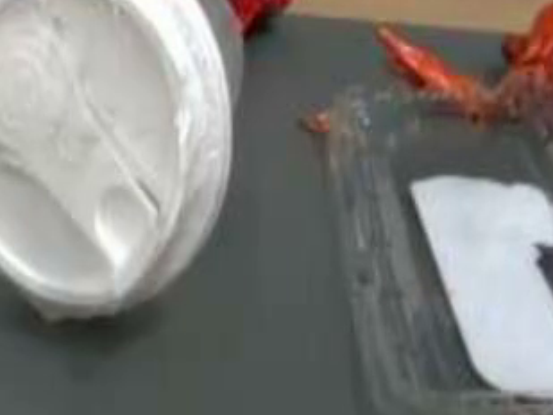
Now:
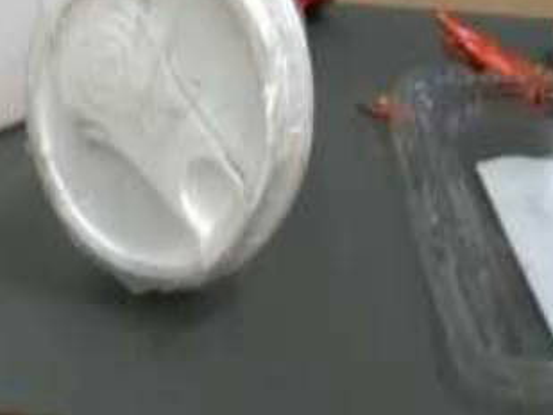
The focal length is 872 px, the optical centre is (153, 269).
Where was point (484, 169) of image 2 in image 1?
[417, 189]
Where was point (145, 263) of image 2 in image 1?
[61, 290]
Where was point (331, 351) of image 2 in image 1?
[249, 379]
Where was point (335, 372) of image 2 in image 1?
[250, 402]
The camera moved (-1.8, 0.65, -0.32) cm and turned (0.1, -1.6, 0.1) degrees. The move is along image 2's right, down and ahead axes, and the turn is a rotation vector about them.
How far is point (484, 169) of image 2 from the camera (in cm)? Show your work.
In image 1: (417, 189)
Lens distortion: small, but non-square pixels can throw off triangulation
Depth by eye ≈ 34.4 cm
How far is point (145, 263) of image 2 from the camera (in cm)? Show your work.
In image 1: (61, 290)
Lens distortion: small
With the camera's turn undone = (61, 290) rotated by (-0.1, 1.6, -0.1) degrees = (86, 292)
Shift in x = 86 - 145 = -59 px
Pixels from centre = 86 - 153 = -67 px
Depth = (focal length × move right - pixels from centre × move ahead) / shift = (872 × (-1.8) - (-67) × (-0.32)) / (-59) = (-1569.6 - 21.44) / (-59) = -1591.04 / (-59) = 27.0 cm
